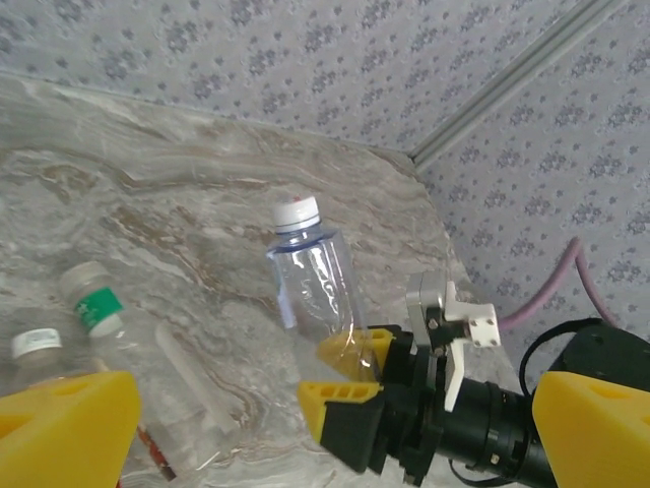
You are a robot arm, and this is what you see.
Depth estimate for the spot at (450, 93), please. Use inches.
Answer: 31.1
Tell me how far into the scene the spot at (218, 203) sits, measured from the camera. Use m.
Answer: 0.522
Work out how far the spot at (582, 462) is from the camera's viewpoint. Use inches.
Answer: 3.0
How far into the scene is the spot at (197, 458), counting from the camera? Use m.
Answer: 0.364
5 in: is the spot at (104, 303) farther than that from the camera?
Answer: yes
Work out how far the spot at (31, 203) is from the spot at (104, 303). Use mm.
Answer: 143
